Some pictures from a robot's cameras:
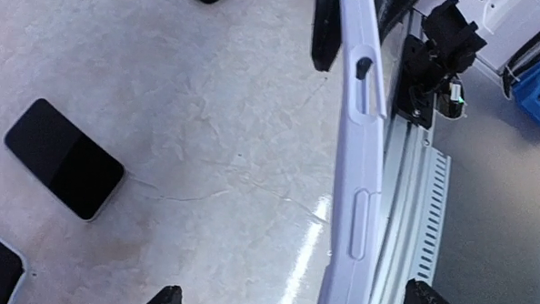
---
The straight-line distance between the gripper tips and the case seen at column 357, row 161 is 50 mm.
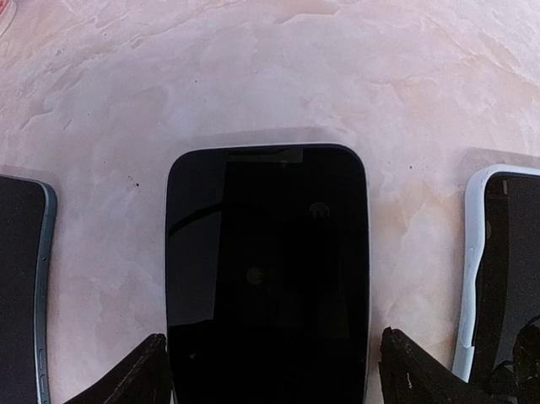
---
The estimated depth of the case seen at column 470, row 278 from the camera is 89 mm.
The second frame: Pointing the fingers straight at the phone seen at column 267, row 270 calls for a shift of 2 mm to the left and 26 mm up.
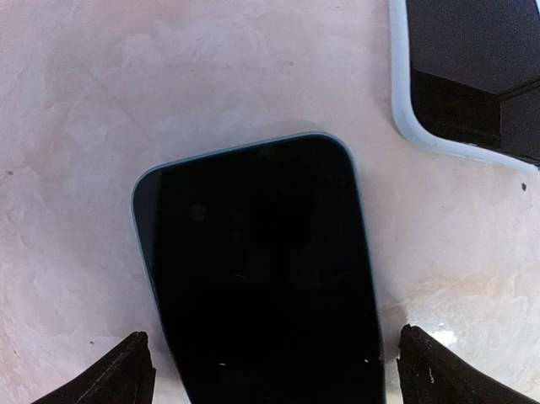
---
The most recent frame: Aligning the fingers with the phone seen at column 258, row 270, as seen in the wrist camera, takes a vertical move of 29 mm up.
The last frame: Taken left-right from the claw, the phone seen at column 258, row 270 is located 5 mm to the left.
